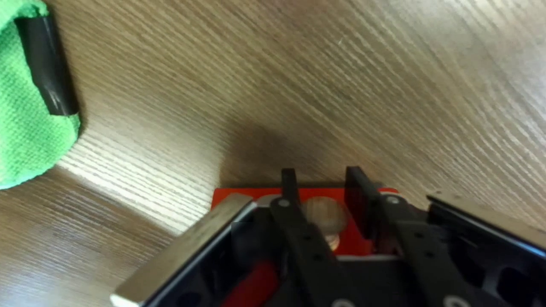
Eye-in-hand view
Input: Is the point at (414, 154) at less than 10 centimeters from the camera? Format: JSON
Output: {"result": false}
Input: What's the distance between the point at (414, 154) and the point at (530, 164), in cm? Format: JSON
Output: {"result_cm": 7.9}
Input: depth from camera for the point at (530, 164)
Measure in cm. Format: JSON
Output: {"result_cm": 20.4}
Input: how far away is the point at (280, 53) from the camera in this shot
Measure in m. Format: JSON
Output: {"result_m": 0.166}
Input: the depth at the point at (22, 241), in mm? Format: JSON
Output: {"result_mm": 229}
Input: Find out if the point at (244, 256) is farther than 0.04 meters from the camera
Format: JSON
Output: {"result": true}
